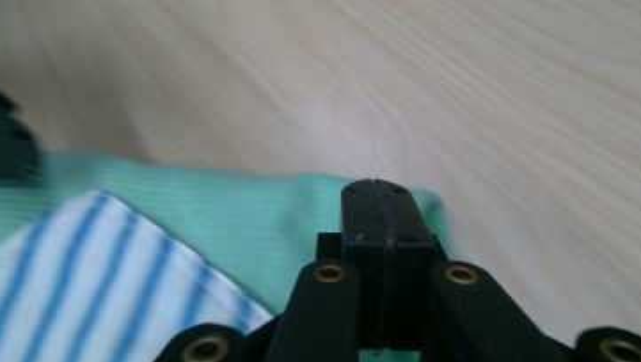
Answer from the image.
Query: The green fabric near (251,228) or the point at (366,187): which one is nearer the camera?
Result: The point at (366,187)
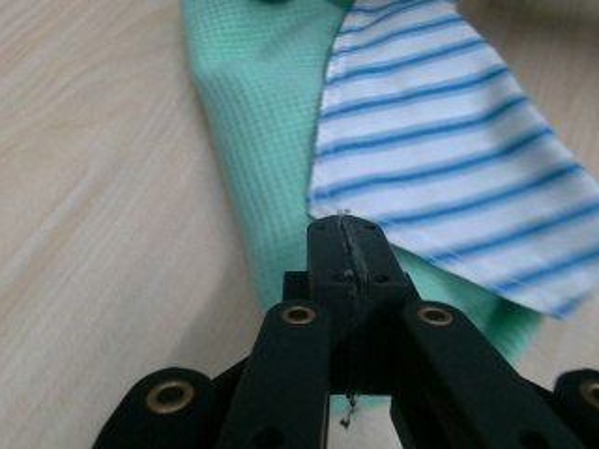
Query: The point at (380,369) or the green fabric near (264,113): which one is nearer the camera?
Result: The point at (380,369)
